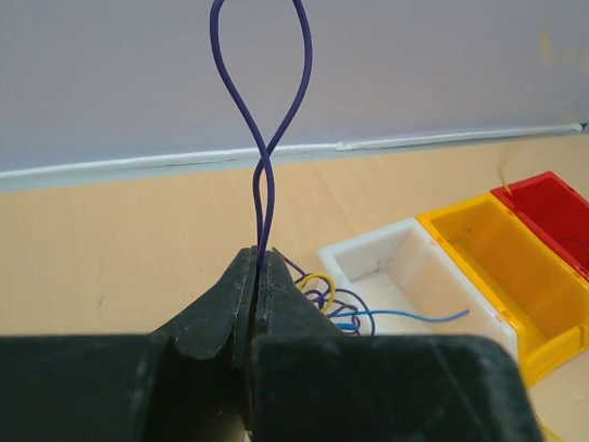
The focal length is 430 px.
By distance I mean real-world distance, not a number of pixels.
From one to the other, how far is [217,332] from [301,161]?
0.52 meters

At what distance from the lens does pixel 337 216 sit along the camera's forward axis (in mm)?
526

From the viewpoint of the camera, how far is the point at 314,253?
48.1 centimetres

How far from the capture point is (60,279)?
395 millimetres

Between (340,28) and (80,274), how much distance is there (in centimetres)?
38.4

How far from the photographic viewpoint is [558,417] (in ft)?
1.37

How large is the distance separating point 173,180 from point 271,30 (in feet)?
0.68

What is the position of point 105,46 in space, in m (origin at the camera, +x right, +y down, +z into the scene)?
(-0.184, -0.171, 0.402)

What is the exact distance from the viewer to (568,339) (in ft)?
1.40

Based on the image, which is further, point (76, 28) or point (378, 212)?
point (378, 212)

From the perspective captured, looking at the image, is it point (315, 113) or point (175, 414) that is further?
point (315, 113)

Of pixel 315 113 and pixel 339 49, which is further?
pixel 315 113

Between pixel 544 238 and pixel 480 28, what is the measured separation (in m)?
0.29

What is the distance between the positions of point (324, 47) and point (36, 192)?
1.194ft

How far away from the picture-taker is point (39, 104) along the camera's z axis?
424mm

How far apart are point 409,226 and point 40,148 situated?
0.41 m

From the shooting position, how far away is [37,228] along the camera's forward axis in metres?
0.42

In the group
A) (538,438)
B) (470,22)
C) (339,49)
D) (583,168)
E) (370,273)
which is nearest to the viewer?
(538,438)

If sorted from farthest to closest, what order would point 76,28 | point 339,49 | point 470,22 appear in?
point 470,22 → point 339,49 → point 76,28

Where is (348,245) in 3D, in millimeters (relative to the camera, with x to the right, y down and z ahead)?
(50, 23, 401)

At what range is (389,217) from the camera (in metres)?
0.54

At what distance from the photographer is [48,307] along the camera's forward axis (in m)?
0.38

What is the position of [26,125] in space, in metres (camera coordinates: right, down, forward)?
(-0.286, -0.102, 0.437)
